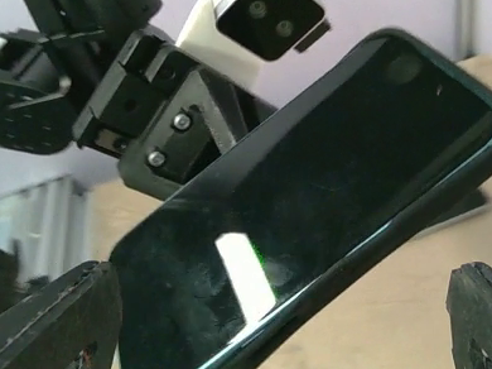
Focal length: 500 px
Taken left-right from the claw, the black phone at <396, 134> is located 1.4 inches right.
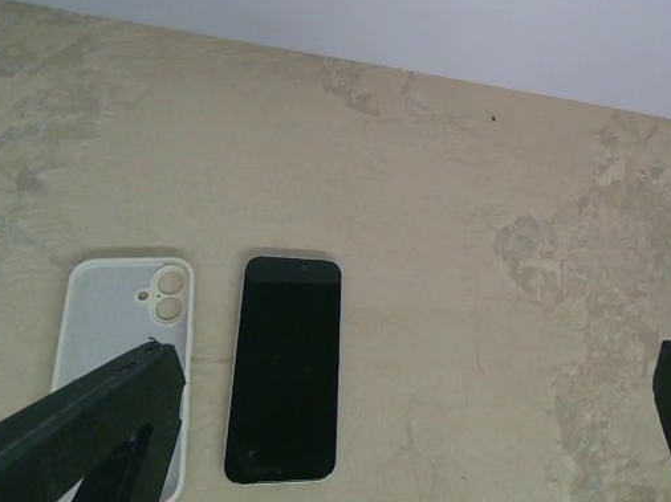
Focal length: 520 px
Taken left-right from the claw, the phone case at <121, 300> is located 7.6 inches left.
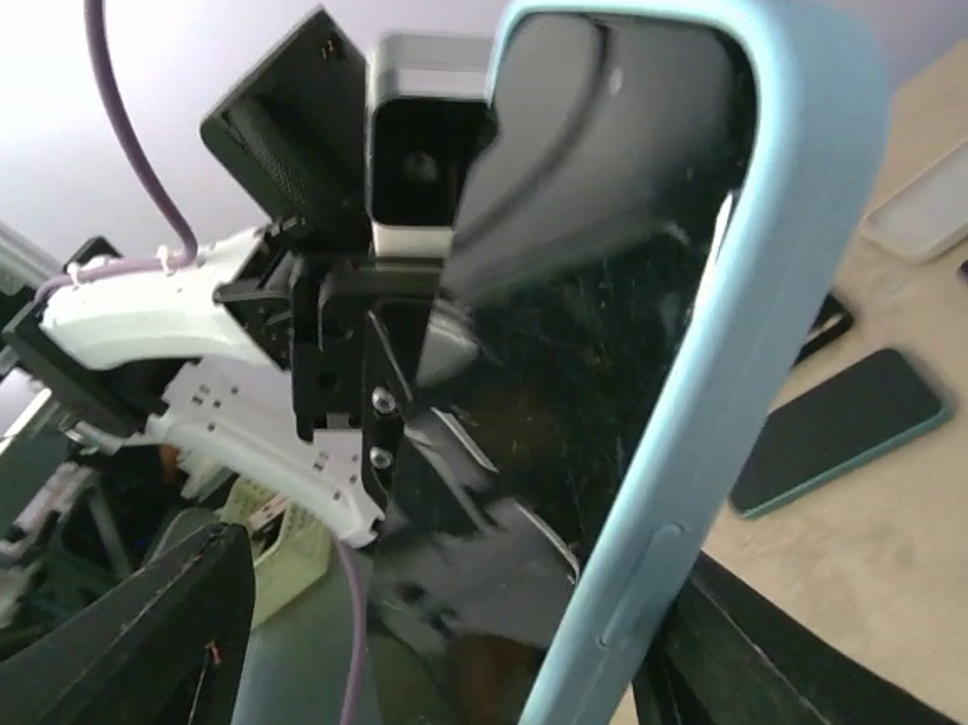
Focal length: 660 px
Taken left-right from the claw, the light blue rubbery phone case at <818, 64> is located 1.2 inches right.
